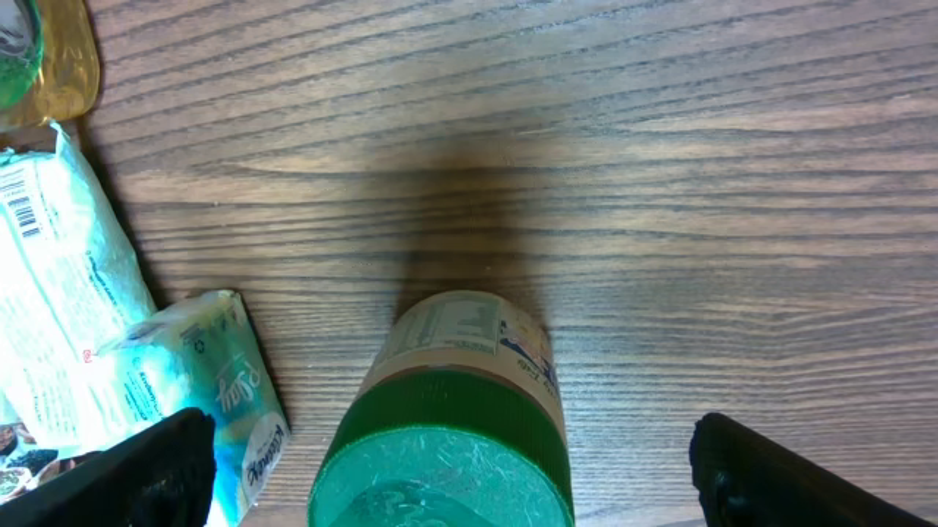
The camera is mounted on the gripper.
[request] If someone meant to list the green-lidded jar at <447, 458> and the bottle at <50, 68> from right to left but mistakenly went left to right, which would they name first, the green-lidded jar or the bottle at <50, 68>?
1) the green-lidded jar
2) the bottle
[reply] 2
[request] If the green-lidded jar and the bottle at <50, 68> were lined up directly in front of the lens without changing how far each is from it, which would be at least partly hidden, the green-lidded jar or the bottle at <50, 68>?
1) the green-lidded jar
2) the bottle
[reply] 2
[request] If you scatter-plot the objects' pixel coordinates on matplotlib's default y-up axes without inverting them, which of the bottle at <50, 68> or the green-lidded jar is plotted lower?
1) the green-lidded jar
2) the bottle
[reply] 2
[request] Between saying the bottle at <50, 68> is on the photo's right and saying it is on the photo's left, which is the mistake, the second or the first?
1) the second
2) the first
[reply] 2
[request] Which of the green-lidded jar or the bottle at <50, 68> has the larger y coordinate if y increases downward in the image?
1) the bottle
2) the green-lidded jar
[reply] 2
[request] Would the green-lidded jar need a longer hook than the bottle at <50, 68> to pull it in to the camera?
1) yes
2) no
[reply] 2
